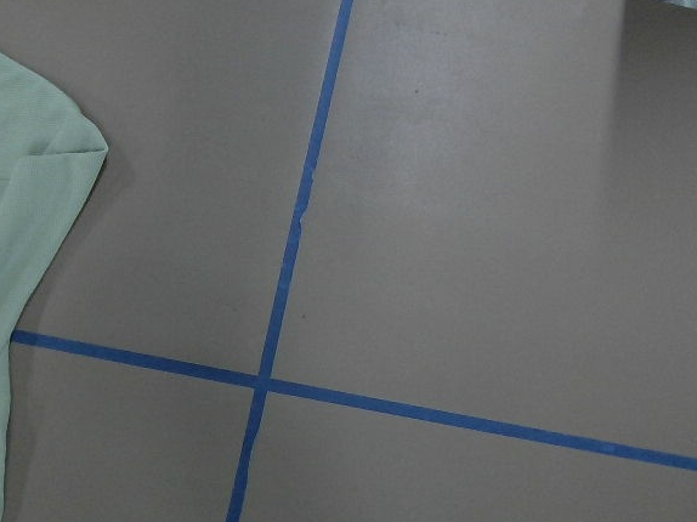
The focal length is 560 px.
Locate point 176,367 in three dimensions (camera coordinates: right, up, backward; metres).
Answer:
(-0.133, -0.082, -0.435)

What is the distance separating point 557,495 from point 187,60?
1.527 ft

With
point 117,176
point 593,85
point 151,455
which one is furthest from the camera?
point 593,85

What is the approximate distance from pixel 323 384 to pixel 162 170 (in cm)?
21.7

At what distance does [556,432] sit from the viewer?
452 millimetres

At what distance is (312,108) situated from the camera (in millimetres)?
473

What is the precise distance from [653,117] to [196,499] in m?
0.497

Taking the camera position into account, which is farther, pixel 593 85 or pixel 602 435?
pixel 593 85

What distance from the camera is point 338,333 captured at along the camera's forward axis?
1.472ft

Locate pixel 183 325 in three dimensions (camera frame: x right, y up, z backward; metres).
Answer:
(-0.129, -0.051, -0.439)

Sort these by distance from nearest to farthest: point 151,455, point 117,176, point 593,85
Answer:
point 151,455 → point 117,176 → point 593,85

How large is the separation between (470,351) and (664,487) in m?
0.188

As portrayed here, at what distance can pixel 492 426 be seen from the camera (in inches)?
17.66

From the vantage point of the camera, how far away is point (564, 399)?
0.456 meters

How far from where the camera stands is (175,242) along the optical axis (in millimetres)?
448

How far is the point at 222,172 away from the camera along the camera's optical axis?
1.507 feet

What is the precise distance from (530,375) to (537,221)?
128 millimetres

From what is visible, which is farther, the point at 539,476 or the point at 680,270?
the point at 680,270

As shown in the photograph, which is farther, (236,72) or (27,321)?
(236,72)

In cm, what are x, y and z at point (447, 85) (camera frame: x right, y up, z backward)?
(8.6, 15.2, -48.6)

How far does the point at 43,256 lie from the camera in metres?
0.438

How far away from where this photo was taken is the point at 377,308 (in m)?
0.454

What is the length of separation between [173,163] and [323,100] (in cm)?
13.6
